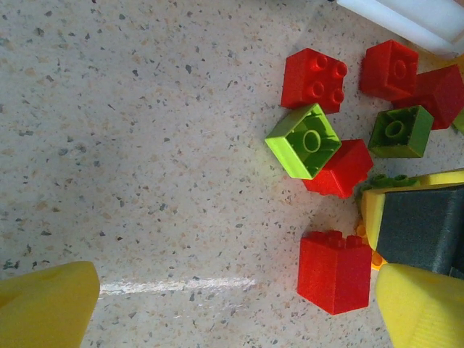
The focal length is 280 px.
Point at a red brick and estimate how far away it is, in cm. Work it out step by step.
Pixel: (335, 272)
Edge pixels: (299, 270), (370, 275)
Apparent span = √((370 - 299)² + (275 - 270)²) = 71 px
True span ≈ 4.3 cm
Depth = focal length · true span / apparent span = 280 · 4.3 / 71 = 17.0 cm
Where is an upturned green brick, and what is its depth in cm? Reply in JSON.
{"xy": [304, 140], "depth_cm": 15.9}
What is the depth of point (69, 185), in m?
0.127
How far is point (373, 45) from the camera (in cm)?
21.2
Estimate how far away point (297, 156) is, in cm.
15.5
